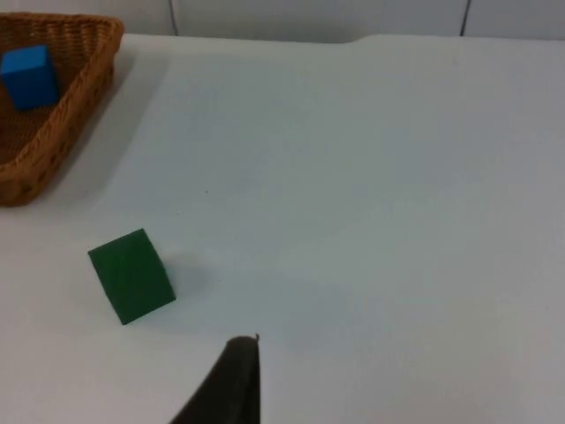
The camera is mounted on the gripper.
<question>is there a blue cube here
(Y/N)</question>
<answer>Y</answer>
<question>How much distance separates the camera from point (154, 403)? Report lengths in centimetres.</question>
<answer>Depth: 41.2 cm.</answer>
<question>Find a green cube. Give the pixel, then the depth in centimetres.</question>
<answer>(131, 275), 43.2 cm</answer>
<question>What is the direct line distance between point (404, 320) and point (412, 74)? Report lengths in centimetres.</question>
<answer>Just about 35.1 cm.</answer>
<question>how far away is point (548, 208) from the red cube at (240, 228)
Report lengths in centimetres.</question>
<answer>There isn't a red cube in this view.</answer>
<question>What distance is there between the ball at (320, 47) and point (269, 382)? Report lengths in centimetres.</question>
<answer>I'd need a view that shows the ball, and this one doesn't.</answer>
